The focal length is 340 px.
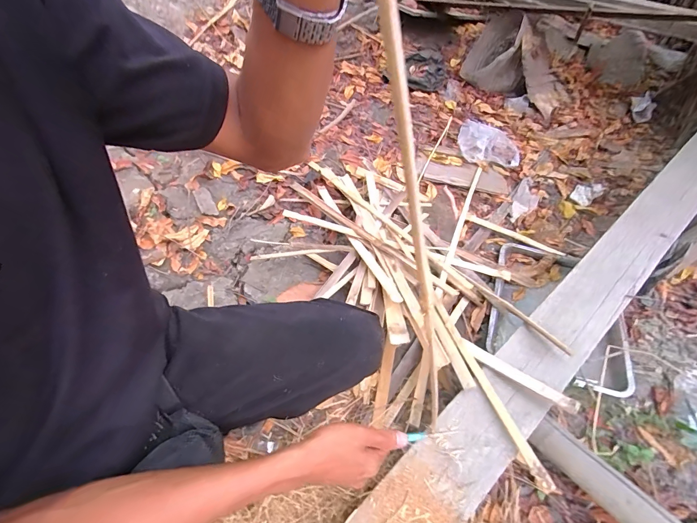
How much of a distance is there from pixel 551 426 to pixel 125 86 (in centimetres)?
82.0

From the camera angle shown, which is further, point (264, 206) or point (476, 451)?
point (264, 206)

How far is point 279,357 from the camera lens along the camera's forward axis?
1.395 feet

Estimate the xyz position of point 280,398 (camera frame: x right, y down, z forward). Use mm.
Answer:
(-88, 176, 433)

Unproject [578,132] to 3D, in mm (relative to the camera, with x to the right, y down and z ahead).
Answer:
(968, -545, 1422)

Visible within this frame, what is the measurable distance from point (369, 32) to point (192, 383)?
176.6cm

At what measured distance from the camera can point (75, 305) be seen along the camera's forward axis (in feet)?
0.866

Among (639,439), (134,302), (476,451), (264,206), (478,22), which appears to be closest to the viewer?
(134,302)

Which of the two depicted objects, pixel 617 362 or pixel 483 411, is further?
pixel 617 362

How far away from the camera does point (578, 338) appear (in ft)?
2.034

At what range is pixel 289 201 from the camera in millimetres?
1057

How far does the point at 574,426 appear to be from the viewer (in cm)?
71.1

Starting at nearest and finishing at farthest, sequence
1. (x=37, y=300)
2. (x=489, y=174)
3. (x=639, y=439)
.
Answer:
(x=37, y=300)
(x=639, y=439)
(x=489, y=174)

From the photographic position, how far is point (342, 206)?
1.032m

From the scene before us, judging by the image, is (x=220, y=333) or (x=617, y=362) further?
(x=617, y=362)

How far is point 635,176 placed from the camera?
124.9 cm

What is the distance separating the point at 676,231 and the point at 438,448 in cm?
72.1

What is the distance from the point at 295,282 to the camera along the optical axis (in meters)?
0.881

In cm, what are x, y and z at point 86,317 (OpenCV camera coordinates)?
(-21.4, 4.6, 27.6)

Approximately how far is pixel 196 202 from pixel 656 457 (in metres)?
1.284

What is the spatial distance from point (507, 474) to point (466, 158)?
3.239 ft

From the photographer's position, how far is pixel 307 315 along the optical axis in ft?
1.464

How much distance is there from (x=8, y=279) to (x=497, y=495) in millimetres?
771
